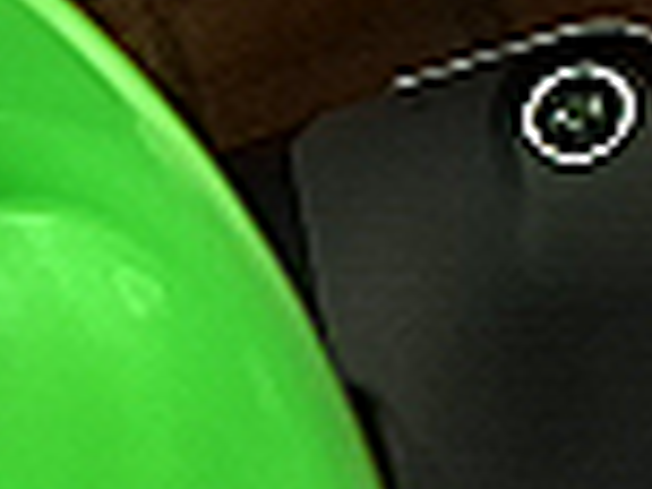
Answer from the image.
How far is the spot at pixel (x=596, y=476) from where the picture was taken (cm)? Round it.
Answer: Approx. 44 centimetres.
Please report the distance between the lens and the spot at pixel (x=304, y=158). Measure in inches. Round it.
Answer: Approx. 21 inches.
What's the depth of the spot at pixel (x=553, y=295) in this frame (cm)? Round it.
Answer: Approx. 46 centimetres.
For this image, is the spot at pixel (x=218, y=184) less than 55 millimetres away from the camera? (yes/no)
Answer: No.
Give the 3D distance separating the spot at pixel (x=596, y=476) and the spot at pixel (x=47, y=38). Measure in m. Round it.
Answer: Approx. 0.41 metres.
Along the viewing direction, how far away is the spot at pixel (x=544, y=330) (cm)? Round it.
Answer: Approx. 46 centimetres.
